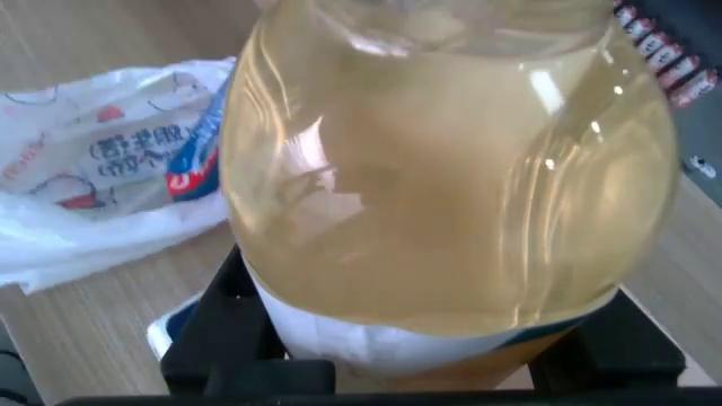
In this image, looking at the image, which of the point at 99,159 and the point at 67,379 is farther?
the point at 99,159

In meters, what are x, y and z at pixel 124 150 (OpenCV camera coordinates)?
(-0.273, -0.060, 0.427)

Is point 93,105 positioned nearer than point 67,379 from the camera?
No

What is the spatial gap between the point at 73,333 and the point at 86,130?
0.721 ft

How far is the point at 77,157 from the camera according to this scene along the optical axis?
0.403m

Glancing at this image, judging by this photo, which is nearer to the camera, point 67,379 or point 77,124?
point 67,379

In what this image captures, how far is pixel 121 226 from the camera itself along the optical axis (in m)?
0.326

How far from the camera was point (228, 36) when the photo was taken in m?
0.579

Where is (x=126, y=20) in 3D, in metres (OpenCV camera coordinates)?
(-0.333, -0.260, 0.526)

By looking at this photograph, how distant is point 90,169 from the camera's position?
1.327 ft

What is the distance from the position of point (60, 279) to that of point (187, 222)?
0.124 metres

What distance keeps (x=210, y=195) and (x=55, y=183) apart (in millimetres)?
182

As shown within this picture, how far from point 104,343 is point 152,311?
4.6cm

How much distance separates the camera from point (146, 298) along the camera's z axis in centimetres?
37.1

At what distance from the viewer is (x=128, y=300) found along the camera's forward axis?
36.4 cm

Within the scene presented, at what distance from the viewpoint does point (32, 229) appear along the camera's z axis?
0.961 ft

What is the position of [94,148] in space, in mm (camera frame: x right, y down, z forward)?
(-298, -60, 413)

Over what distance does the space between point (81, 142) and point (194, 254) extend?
0.177 m

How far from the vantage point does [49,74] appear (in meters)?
0.446

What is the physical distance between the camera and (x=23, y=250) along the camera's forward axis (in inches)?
12.17

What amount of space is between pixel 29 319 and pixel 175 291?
0.118 meters
